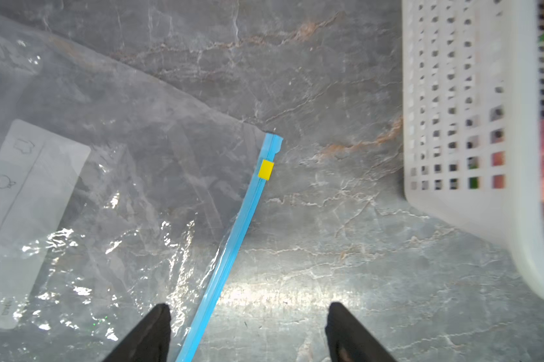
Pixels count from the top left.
how to center the jaws on the yellow slider located at (265, 169)? left or right, up or down, how much Translate 1.8 cm right and 2.0 cm up.
Tool tip moves 20 cm along its heading. Still short of the yellow slider located at (265, 169) afterwards? Nope.
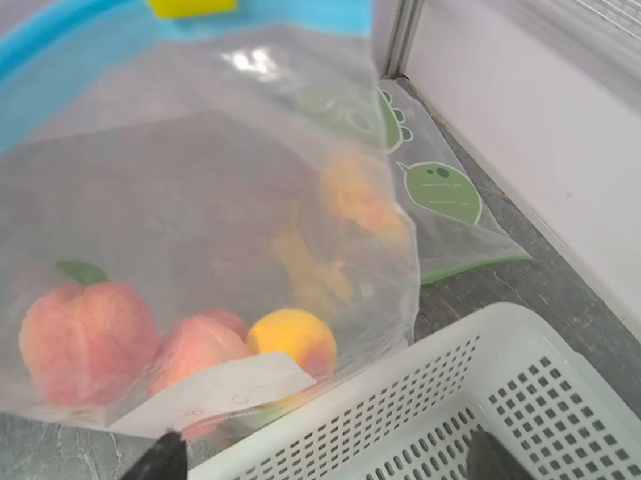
Tool tip moves 6.7 cm along its heading. Still short of the white perforated basket located at (365, 381) afterwards? Yep.
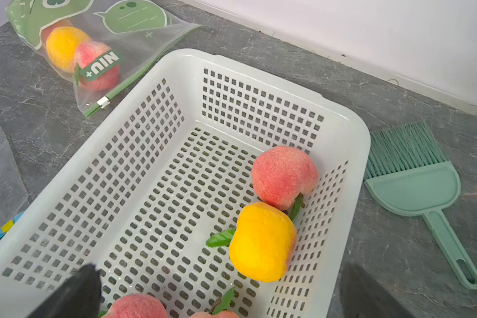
Tool tip moves 10 cm along its heading. Still short of the pink peach located at (284, 175) afterwards? Yep.
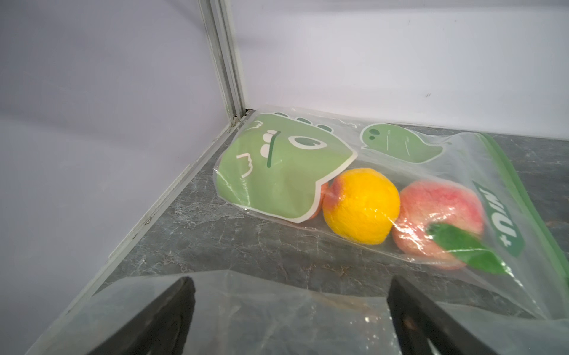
Tool tip moves 6 cm along its heading. Still short of the printed bag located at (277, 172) afterwards? Yep.
